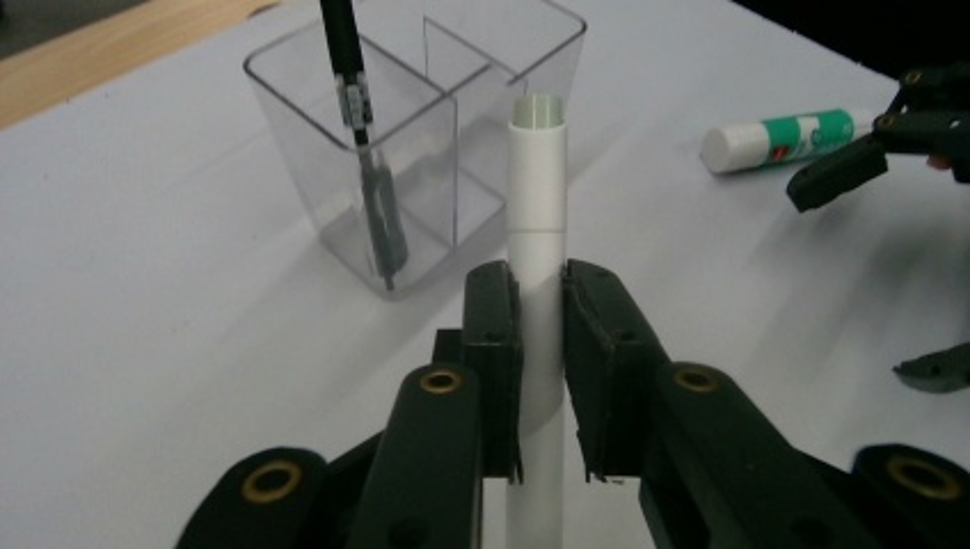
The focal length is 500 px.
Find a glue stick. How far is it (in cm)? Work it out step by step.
Pixel: (804, 136)
Edges: (783, 118), (790, 159)
Size in the image = √((790 − 783)² + (159 − 118)²) = 42 px
True size ≈ 2.3 cm
Distance = focal length × true size ÷ size in the image = 500 × 2.3 ÷ 42 = 27.4 cm
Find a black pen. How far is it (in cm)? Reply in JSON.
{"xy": [390, 243], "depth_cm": 20.0}
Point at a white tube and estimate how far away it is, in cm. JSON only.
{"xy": [536, 129], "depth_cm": 8.9}
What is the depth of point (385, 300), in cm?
23.6
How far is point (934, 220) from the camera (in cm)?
27.9
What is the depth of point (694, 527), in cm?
6.4
